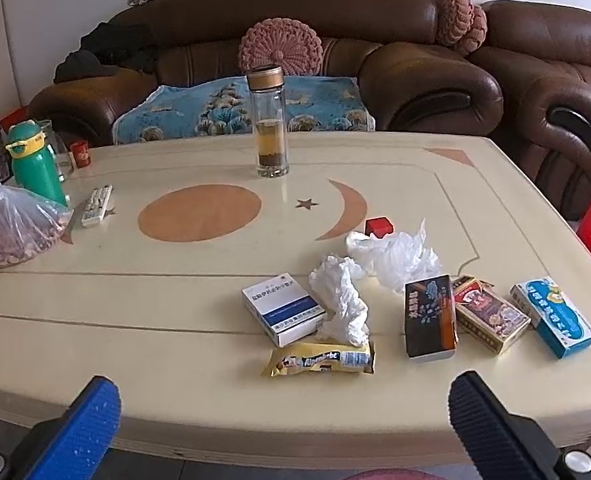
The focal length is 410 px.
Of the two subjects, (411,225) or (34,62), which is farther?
(34,62)

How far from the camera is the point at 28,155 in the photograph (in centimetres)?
57.8

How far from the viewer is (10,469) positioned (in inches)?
2.34

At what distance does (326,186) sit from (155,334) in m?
0.407

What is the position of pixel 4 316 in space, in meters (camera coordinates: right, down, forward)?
(-0.407, 0.100, 0.456)

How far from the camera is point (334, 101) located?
1.371 metres

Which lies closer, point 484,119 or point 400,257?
point 400,257

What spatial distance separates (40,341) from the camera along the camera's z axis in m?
0.418

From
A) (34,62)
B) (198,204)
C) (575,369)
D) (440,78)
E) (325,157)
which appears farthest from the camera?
(34,62)

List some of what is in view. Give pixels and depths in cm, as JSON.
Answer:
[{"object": "white-blue box", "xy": [285, 312], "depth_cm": 42.1}, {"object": "table", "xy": [130, 302], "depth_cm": 47.5}]

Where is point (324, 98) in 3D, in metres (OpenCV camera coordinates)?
(0.106, -0.507, 1.393)

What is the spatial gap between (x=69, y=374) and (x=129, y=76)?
1.566 metres

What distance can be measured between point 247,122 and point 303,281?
972 mm

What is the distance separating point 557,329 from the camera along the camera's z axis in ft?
1.223

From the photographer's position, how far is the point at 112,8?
1.892m

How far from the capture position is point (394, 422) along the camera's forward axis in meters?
0.325

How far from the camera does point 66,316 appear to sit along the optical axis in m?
0.455

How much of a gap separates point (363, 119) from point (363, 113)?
25mm
